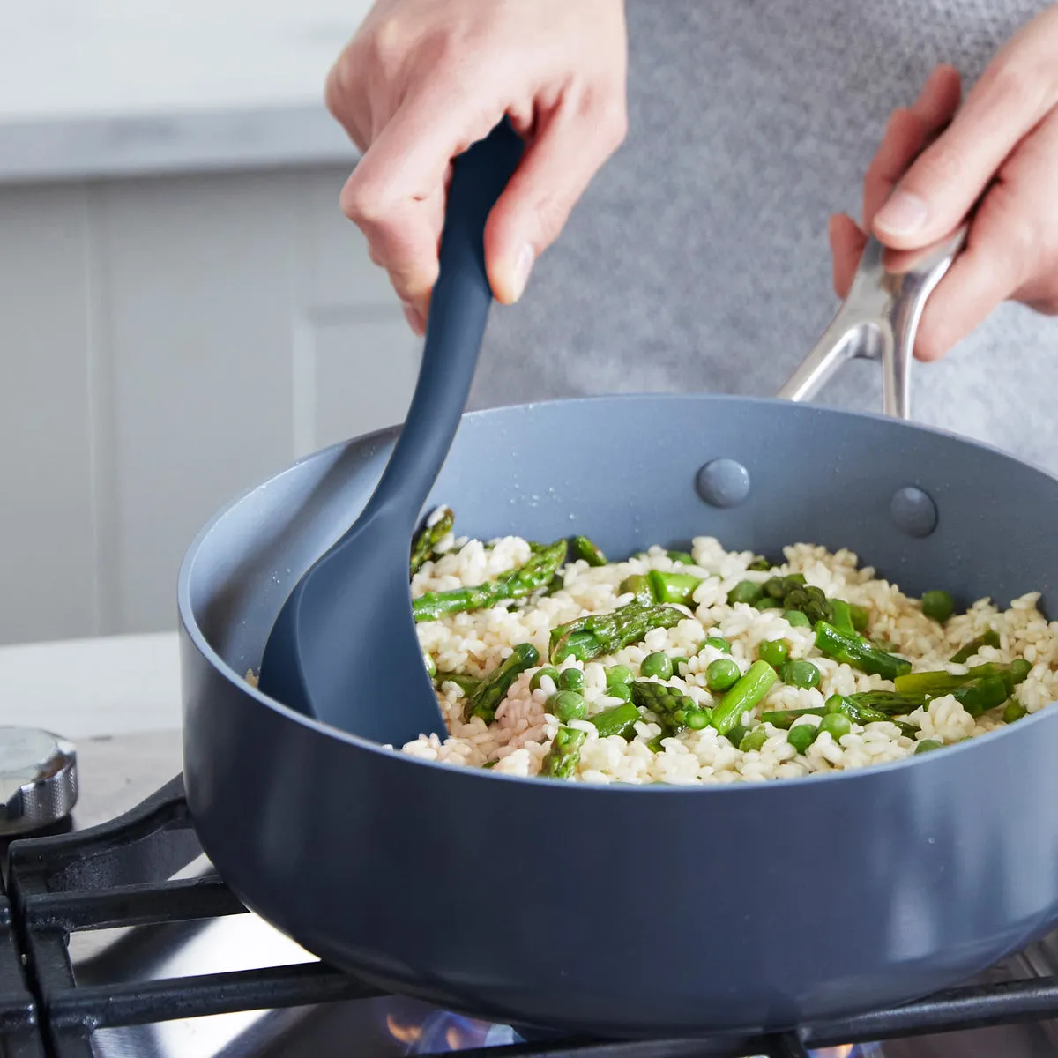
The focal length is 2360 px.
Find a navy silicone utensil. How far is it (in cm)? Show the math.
Pixel: (369, 564)
Edge pixels: (335, 725), (504, 120)
Apparent span = √((504 - 335)² + (725 - 120)²) = 628 px
Physical span ≈ 21.1 cm
Depth = focal length × physical span / apparent span = 2360 × 21.1 / 628 = 79.3 cm
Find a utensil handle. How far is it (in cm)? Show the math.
Pixel: (450, 327)
Edge pixels: (402, 530), (503, 121)
Apparent span = √((503 - 402)² + (530 - 121)²) = 421 px
Physical span ≈ 15.1 cm
Depth = focal length × physical span / apparent span = 2360 × 15.1 / 421 = 84.6 cm
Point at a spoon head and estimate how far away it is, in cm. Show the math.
Pixel: (355, 642)
Edge pixels: (351, 530), (364, 737)
Apparent span = √((364 - 351)² + (737 - 530)²) = 207 px
Physical span ≈ 6.9 cm
Depth = focal length × physical span / apparent span = 2360 × 6.9 / 207 = 78.7 cm
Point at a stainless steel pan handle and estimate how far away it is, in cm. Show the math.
Pixel: (878, 321)
Edge pixels: (810, 398), (964, 226)
Apparent span = √((964 - 810)² + (398 - 226)²) = 231 px
Physical span ≈ 8.8 cm
Depth = focal length × physical span / apparent span = 2360 × 8.8 / 231 = 89.9 cm
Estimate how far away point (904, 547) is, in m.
0.91
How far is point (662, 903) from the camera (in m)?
0.64
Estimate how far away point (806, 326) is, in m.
1.19
